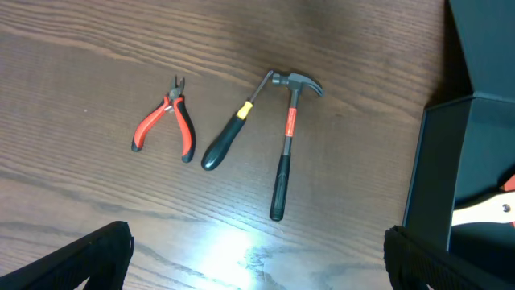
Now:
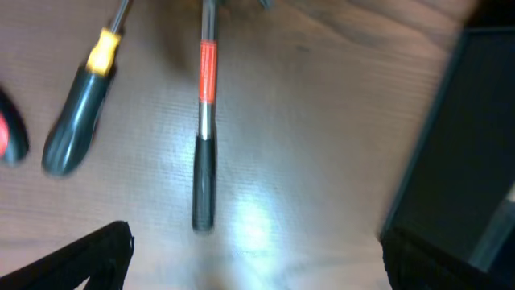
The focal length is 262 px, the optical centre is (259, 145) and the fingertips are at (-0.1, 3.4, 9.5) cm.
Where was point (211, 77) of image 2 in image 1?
[292, 124]
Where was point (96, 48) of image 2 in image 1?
[242, 108]
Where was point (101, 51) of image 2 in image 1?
[244, 110]
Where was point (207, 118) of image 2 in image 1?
[287, 144]
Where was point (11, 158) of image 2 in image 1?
[187, 157]
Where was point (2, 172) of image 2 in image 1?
[181, 164]
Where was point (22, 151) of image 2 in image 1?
[191, 154]
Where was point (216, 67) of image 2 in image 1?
[295, 120]
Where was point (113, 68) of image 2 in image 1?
[245, 118]
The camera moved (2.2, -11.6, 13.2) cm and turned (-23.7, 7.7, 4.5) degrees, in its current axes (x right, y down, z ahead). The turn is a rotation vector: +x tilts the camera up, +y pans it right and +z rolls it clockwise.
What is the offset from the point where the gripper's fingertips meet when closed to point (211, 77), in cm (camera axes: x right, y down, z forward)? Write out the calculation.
Same point in image 1: (292, 124)
Lens distortion: small
Without the rotation = (292, 124) rotated by (23.7, -7.7, -4.5) degrees = (251, 3)
Parallax in y = 3 − 77 = -74 px
Pixels from centre = 3 − 145 = -142 px
Depth = (focal length × move down − pixels from centre × move ahead) ÷ parallax = (262 × (-11.6) − (-142) × 13.2) ÷ (-74) = (-3039.2 − (-1874.4)) ÷ (-74) = -1164.8 ÷ (-74) = 15.7 cm
Right of the camera = (x − centre x) × depth ÷ focal length = (211 − 259) × 15.7 ÷ 262 = -2.9 cm
Down from the camera = (y − centre y) × depth ÷ focal length = (77 − 145) × 15.7 ÷ 262 = -4.1 cm
From the fingertips = (right, down, depth) − fingertips = (-2.9, -4.1, 15.7) − (-0.1, 3.4, 9.5) = (-2.8, -7.5, 6.2) cm
Would closing now pinch that exact spot? no
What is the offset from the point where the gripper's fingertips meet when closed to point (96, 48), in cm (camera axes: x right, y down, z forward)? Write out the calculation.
Same point in image 1: (242, 108)
Lens distortion: small
Without the rotation = (242, 108) rotated by (23.7, -7.7, -4.5) degrees = (191, -16)
Parallax in x = 191 − 96 = 95 px
Pixels from centre = 191 − 259 = -68 px
Depth = (focal length × move right − pixels from centre × move ahead) ÷ parallax = (262 × 2.2 − (-68) × 13.2) ÷ 95 = (576.4 − (-897.6)) ÷ 95 = 1474 ÷ 95 = 15.5 cm
Right of the camera = (x − centre x) × depth ÷ focal length = (96 − 259) × 15.5 ÷ 262 = -9.6 cm
Down from the camera = (y − centre y) × depth ÷ focal length = (48 − 145) × 15.5 ÷ 262 = -5.7 cm
From the fingertips = (right, down, depth) − fingertips = (-9.6, -5.7, 15.5) − (-0.1, 3.4, 9.5) = (-9.5, -9.1, 6.0) cm
Would closing now pinch that exact spot? no
